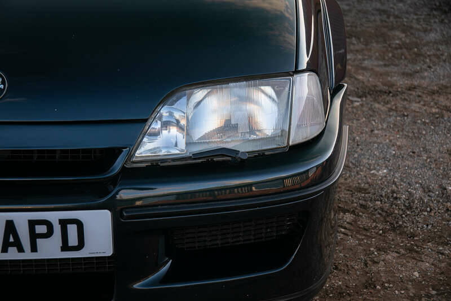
Query: Work out how far the front grille @ (234, 232) is from the camera's viewpoint. I need it in meters. Roughly is fine. Digits only.
Result: 2.0
Query: how far away is the headlight wiper @ (221, 153) from the front grille @ (234, 232)
I need it in meters. Roughly is fine. Digits only.
Result: 0.2
Query: How far into the scene is the headlight housing, counting from the camera? I need it in meters. Roughly is fine. Digits only.
Result: 2.0
Query: What distance is the headlight wiper from the camera at? I need it in meters. Roughly is fine. Digits only.
Result: 1.9
Query: For the log: distance between the point at (200, 168) and the point at (5, 176)? I need it in meters. Roughly is fine. Digits only.
Result: 0.5
Query: Can you tell how far the point at (89, 253) is from the camera? I need it in meters. Roughly is fine. Digits only.
Result: 1.9
Query: From this vantage point, how far off is the point at (200, 168)? I need it in meters. Roughly is fine. Digits only.
Result: 1.9
